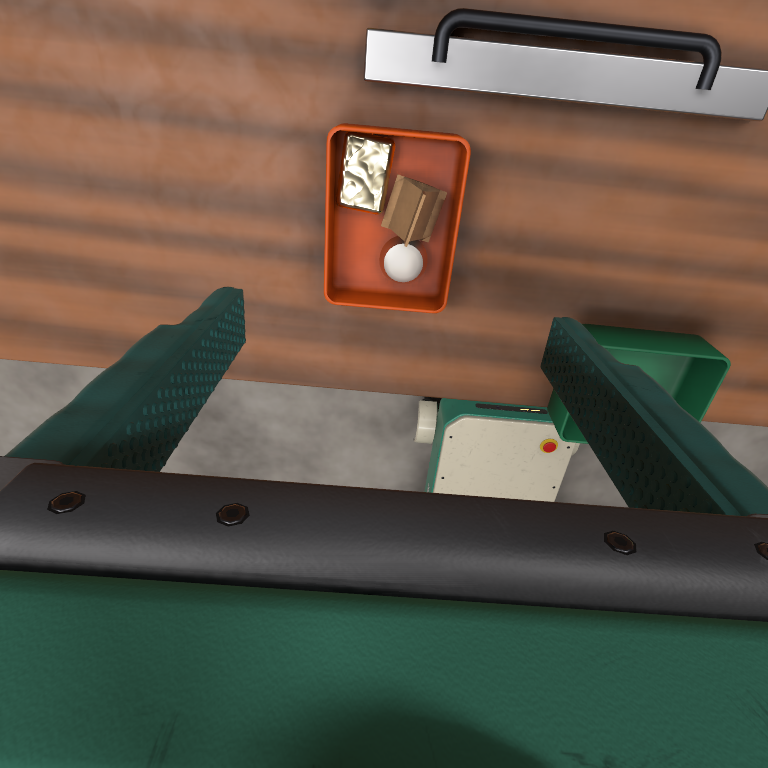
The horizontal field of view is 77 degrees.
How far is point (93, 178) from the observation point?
38.4 cm

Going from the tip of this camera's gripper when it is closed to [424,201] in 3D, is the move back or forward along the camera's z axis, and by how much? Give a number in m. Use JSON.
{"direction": "forward", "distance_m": 0.147}

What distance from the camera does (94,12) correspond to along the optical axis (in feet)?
1.080

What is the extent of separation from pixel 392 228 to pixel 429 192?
0.134 ft

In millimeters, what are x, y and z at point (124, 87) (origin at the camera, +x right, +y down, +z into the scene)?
(-188, -214, 351)

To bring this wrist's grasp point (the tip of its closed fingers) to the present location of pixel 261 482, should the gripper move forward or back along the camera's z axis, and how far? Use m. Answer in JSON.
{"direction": "back", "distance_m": 0.128}

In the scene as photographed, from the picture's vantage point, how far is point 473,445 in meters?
1.302

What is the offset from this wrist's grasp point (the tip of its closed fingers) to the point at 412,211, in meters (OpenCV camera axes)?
(0.015, -0.103, 0.148)

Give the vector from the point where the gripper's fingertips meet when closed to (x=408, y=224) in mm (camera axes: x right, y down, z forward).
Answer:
(12, -95, 153)

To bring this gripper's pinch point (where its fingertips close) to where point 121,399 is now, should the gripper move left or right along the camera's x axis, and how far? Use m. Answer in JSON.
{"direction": "left", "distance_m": 0.068}

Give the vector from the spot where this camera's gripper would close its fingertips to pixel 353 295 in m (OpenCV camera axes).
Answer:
(-0.031, -0.051, 0.203)

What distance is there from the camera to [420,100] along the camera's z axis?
350mm

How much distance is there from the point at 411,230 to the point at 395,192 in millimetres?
46

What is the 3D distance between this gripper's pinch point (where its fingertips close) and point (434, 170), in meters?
0.218

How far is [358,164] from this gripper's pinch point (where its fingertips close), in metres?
0.209

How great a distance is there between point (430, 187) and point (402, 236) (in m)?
0.043

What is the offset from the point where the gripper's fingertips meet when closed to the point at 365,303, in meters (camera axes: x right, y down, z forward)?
(-0.021, -0.042, 0.190)

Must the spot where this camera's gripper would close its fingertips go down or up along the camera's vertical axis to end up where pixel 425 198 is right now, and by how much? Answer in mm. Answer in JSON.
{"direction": "up", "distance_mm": 111}

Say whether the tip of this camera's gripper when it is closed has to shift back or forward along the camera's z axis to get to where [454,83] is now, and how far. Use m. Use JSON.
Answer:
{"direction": "forward", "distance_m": 0.125}

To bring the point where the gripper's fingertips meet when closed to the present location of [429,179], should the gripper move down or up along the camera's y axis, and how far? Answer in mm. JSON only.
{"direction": "up", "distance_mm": 134}
